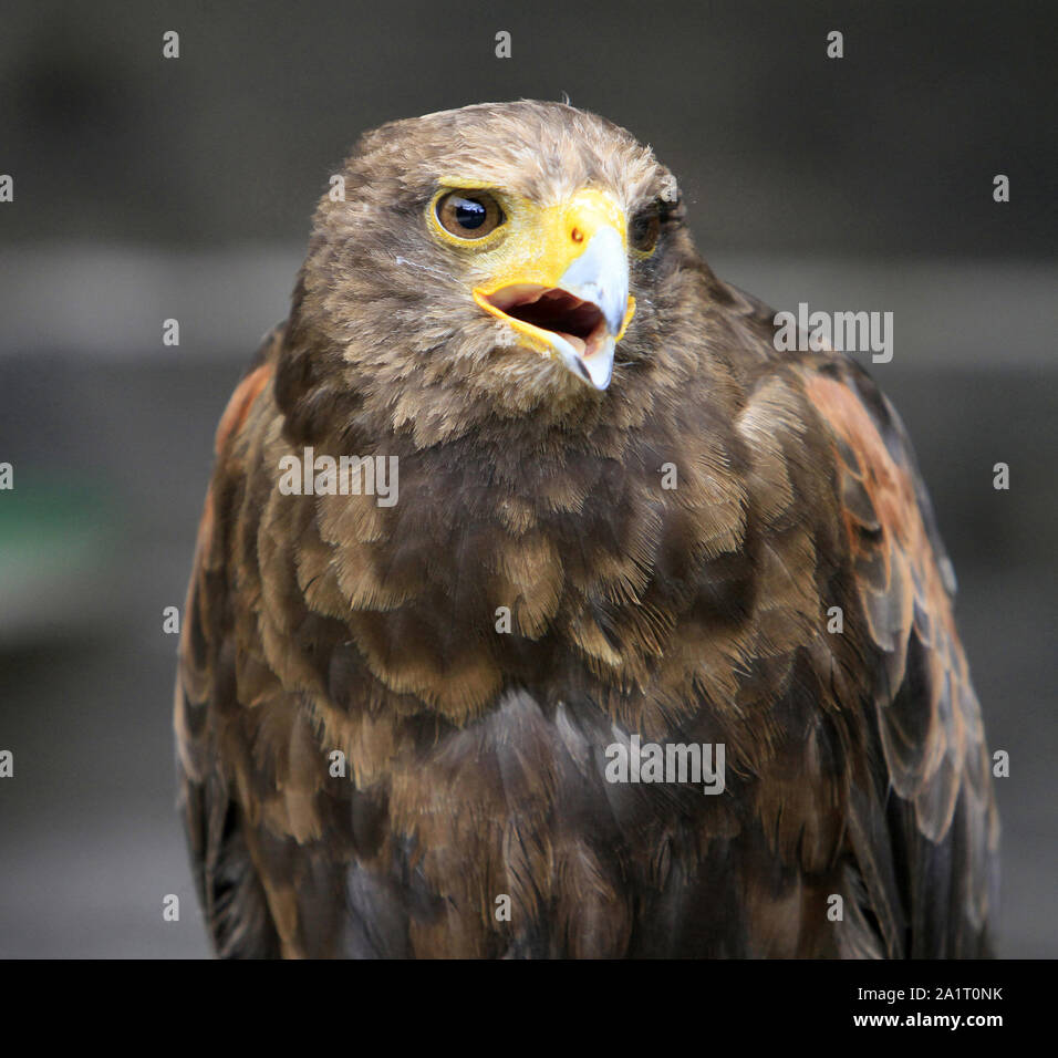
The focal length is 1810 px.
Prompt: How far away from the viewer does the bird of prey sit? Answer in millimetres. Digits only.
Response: 315

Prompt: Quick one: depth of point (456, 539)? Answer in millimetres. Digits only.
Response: 313

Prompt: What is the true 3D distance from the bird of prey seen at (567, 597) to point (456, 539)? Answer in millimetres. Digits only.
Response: 22

